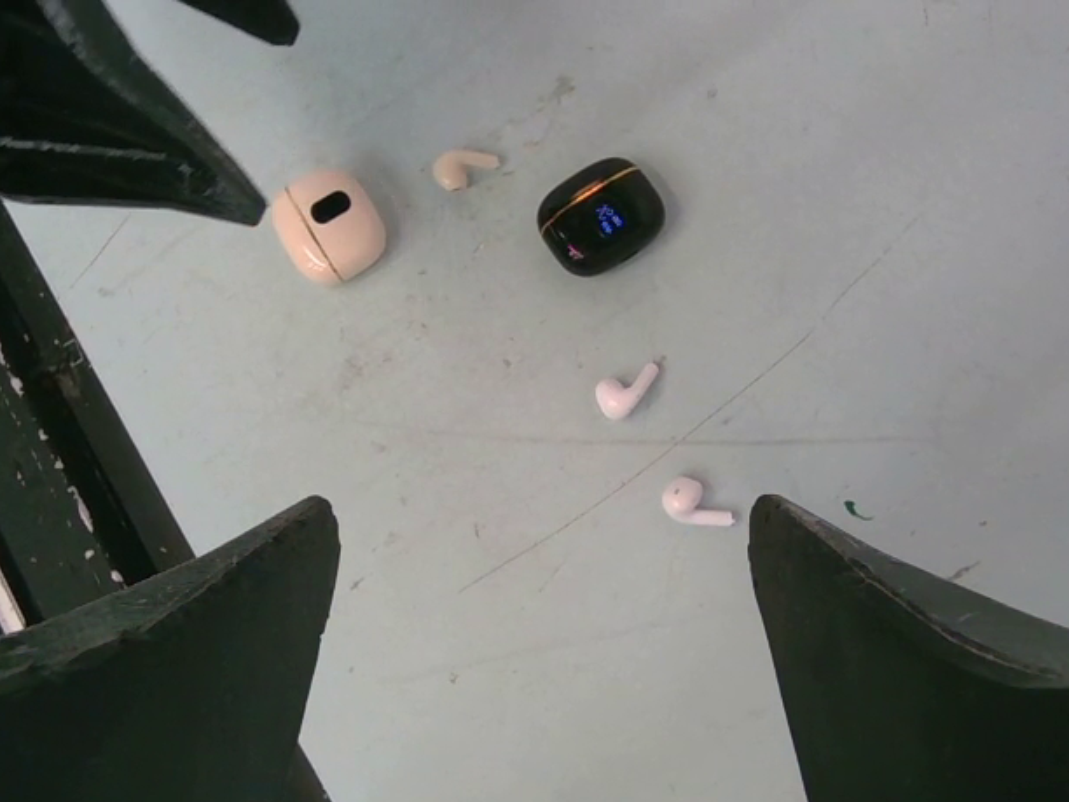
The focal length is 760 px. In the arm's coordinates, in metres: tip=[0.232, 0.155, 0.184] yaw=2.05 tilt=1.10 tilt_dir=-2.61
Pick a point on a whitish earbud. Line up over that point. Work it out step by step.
Whitish earbud: at (682, 493)
Where the gripper would land: (586, 551)
Error right in the picture ≈ 0.041 m
Error up in the picture ≈ 0.022 m
Picture right, in the arm's axes = (cos(yaw), sin(yaw)) = (cos(2.05), sin(2.05)) = (-0.461, 0.887)
Picture up, in the arm's axes = (-sin(yaw), cos(yaw)) = (-0.887, -0.461)
Move = error right · picture right + error up · picture up = 0.041 · (-0.461, 0.887) + 0.022 · (-0.887, -0.461) = (-0.038, 0.026) m
Target = tip + move = (0.232, 0.155) + (-0.038, 0.026) = (0.194, 0.181) m
Length of the move = √((-0.038)² + 0.026²) = 0.046 m
Lined up already (within 0.02 m)? 0.046 ≥ 0.02, so no
